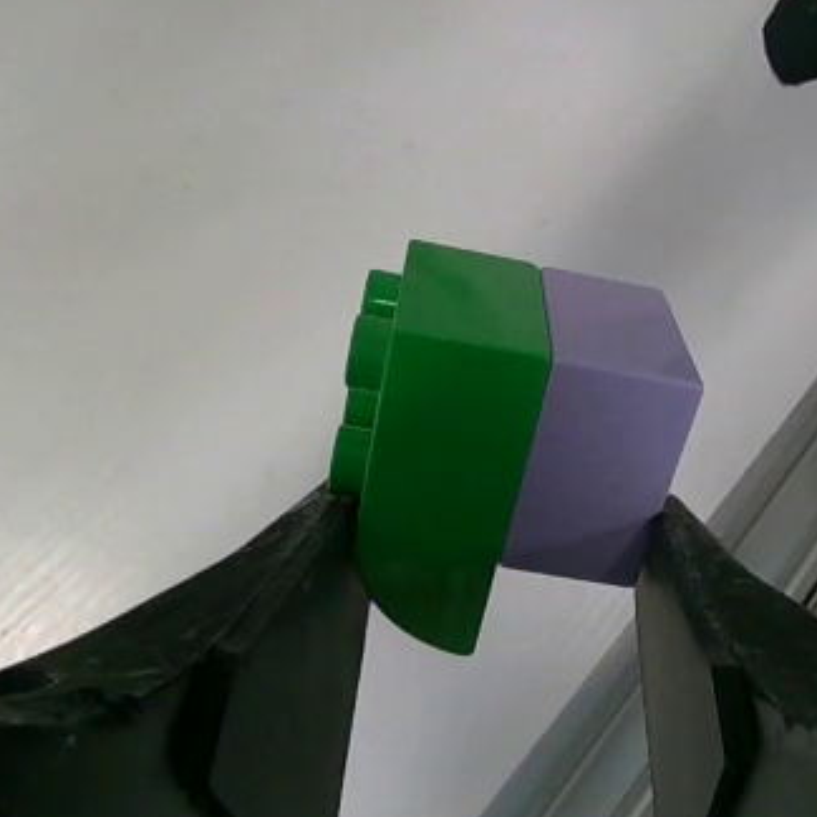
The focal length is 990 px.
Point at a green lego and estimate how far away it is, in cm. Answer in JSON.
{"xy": [450, 364], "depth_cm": 11.9}
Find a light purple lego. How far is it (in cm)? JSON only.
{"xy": [624, 384], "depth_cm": 12.0}
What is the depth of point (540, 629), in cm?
38.2
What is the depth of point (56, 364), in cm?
33.7
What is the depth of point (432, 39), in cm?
41.2
